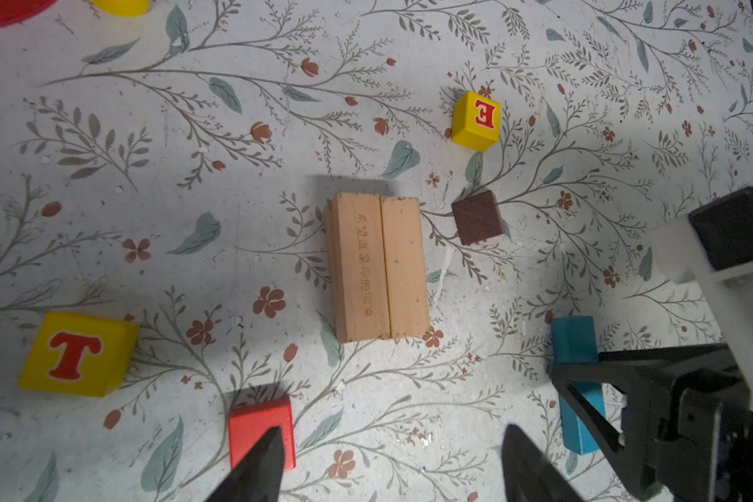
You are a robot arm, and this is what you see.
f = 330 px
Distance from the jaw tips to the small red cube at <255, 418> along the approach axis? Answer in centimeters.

5.0 centimeters

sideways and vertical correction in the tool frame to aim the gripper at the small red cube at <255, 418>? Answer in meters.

Left by 0.066 meters / down by 0.050 meters

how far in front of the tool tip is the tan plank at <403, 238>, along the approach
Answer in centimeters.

11.0 centimeters

